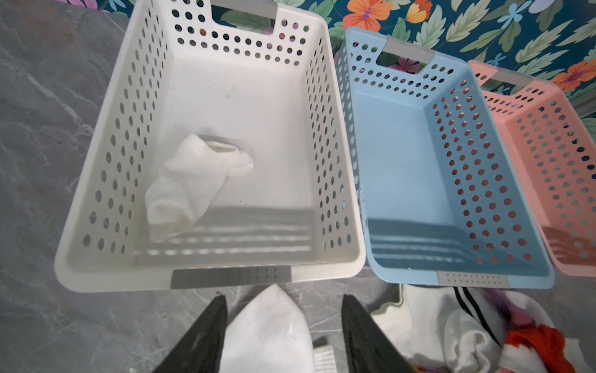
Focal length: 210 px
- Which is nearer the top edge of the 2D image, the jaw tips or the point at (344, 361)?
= the jaw tips
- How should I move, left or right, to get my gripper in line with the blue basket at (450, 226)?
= right
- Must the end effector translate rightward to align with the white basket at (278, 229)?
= no
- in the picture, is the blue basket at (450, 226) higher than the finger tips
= yes
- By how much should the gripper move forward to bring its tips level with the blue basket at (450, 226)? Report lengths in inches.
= 7.2
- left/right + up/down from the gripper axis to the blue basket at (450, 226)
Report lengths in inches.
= 9.3 right, 3.8 down
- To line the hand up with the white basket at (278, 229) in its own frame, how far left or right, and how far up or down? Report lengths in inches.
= 0.5 left, 2.5 down
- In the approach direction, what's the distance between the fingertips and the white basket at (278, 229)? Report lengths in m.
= 0.133
